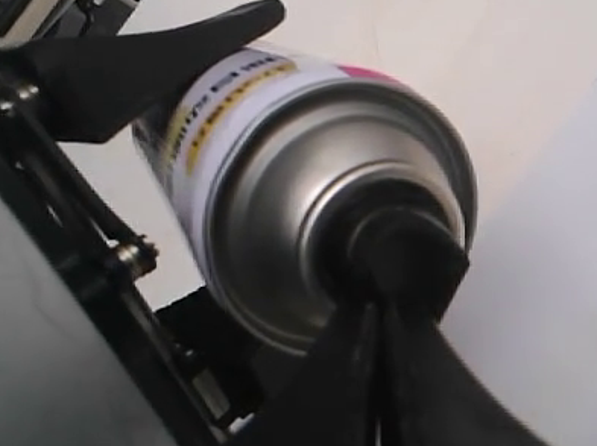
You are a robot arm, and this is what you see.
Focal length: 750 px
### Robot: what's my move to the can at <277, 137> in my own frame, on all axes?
1.9 cm to the left, 3.0 cm up, 4.2 cm forward

